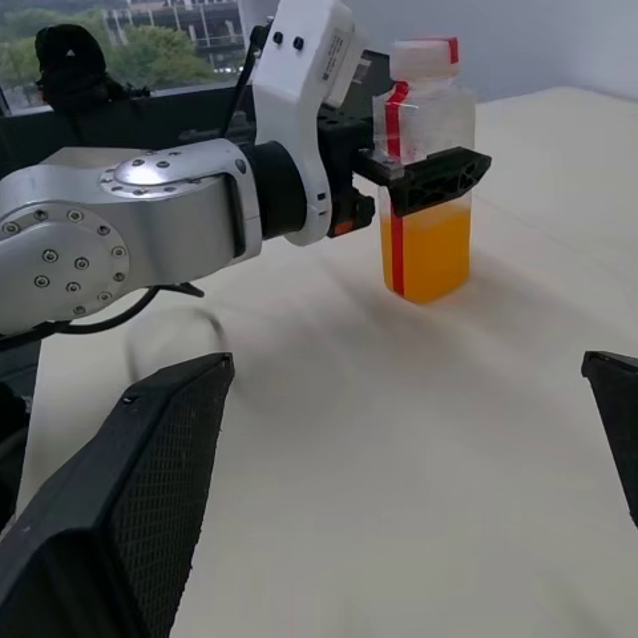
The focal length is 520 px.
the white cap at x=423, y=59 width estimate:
2 centimeters
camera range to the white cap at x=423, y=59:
28 centimeters
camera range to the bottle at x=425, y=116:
29 centimeters
